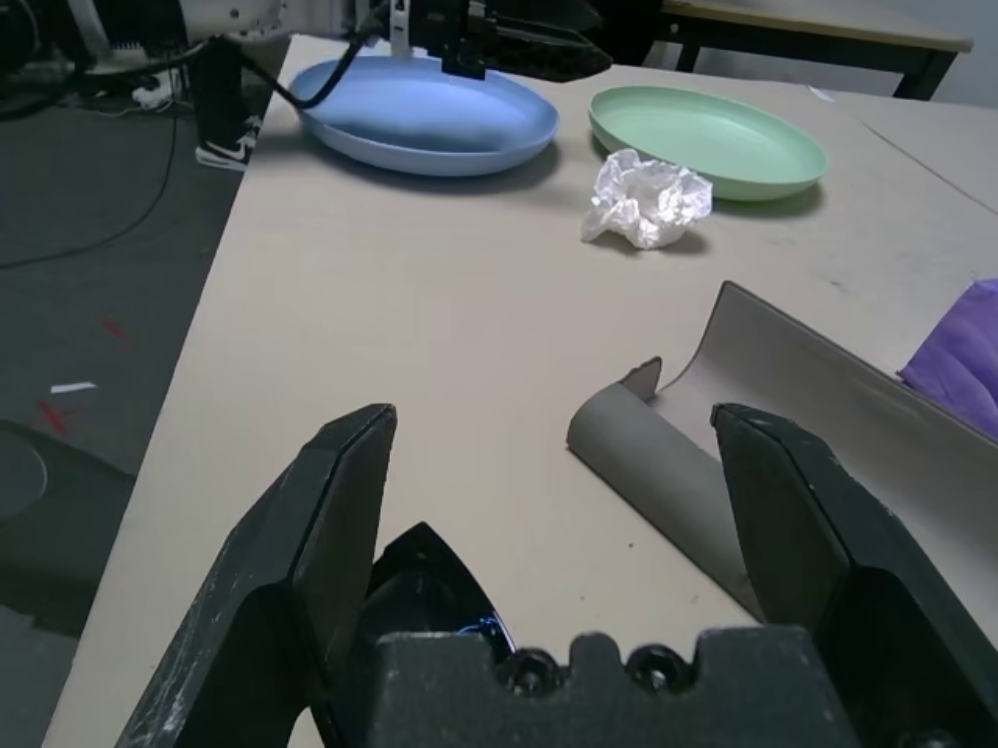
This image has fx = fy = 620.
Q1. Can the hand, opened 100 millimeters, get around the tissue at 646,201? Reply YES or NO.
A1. YES

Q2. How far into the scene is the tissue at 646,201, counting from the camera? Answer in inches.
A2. 14.9 inches

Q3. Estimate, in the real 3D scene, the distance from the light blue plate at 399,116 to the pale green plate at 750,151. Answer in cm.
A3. 29.4 centimeters

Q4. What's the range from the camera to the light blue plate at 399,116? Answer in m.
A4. 0.471 meters

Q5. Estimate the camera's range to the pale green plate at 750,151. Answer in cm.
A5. 51.8 centimeters

